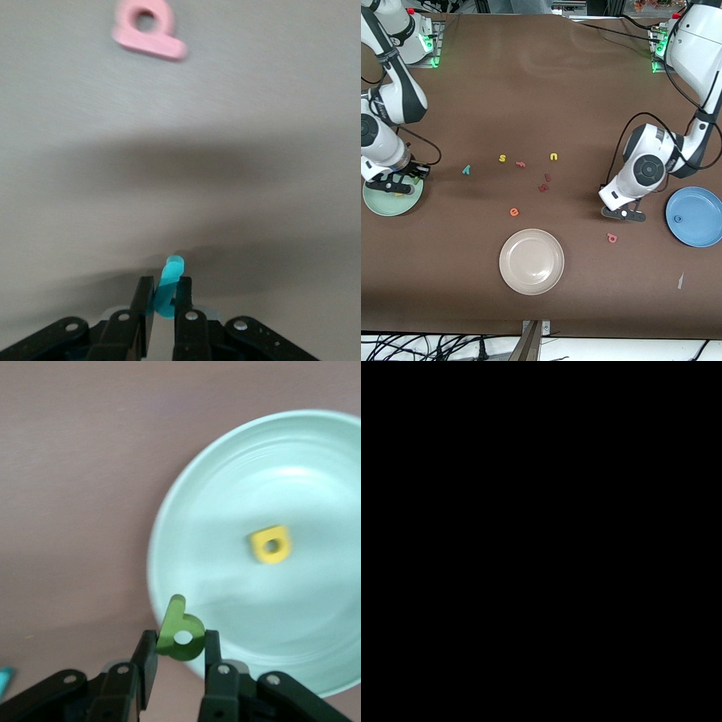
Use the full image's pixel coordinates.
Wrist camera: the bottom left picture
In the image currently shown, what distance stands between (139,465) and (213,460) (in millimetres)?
53

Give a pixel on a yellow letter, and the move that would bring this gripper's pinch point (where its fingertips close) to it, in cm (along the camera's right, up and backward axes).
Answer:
(271, 544), offset (6.3, 5.8, -3.9)

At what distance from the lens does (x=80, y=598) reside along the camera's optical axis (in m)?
0.22

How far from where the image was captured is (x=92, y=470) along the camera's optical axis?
0.666ft

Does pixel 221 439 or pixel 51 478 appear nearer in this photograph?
pixel 221 439

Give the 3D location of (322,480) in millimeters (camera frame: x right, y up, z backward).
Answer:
(99, 43, -196)

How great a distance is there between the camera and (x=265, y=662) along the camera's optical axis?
0.22 m

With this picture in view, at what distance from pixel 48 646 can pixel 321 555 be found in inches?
8.47

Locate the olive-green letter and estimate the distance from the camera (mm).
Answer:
[182, 631], 151 mm

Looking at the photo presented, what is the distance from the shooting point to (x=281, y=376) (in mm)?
191

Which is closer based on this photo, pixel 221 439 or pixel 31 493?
pixel 221 439

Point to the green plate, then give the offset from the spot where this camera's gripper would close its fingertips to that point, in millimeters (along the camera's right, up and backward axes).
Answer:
(334, 474), offset (106, 107, -30)

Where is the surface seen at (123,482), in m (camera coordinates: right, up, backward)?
(-0.039, 0.040, -0.204)

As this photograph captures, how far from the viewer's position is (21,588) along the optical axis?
21.8 centimetres

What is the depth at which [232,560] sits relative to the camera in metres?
0.21

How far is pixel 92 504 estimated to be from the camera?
0.679ft

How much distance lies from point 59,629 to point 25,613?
2.6 cm

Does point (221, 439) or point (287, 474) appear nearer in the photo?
point (221, 439)

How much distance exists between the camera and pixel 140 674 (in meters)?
0.12

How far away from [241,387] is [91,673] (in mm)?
236
